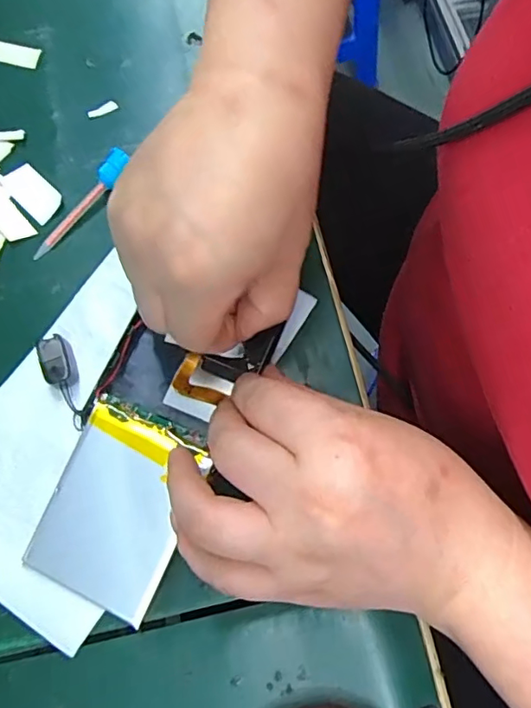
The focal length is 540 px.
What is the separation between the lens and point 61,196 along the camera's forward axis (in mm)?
309

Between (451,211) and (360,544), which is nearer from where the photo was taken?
(360,544)

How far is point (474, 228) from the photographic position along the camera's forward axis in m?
0.21

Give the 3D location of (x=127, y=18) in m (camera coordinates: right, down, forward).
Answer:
(-0.092, -0.223, 0.359)

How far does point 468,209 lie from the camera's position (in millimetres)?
210

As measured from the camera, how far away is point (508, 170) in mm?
187

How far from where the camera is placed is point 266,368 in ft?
0.85

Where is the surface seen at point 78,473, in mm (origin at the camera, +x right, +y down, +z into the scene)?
(-85, 54, 244)

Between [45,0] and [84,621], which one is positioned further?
[45,0]

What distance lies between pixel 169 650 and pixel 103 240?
0.21 metres

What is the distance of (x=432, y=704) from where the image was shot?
0.745 feet

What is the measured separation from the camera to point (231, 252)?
196mm

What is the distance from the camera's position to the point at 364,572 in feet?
0.64

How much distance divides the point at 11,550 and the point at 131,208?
166 mm

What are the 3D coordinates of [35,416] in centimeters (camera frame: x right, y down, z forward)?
(-11.3, 3.1, 26.4)

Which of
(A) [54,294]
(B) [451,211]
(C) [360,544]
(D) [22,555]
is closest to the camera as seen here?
(C) [360,544]

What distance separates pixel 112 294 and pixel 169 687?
18.8 cm

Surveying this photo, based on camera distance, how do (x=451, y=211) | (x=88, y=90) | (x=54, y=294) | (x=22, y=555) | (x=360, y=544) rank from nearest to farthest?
(x=360, y=544)
(x=451, y=211)
(x=22, y=555)
(x=54, y=294)
(x=88, y=90)

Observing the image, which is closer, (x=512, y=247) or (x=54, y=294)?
(x=512, y=247)

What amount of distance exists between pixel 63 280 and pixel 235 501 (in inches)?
6.50

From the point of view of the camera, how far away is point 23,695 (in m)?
0.23

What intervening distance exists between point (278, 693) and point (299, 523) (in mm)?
96

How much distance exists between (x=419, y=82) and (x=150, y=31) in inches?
41.61
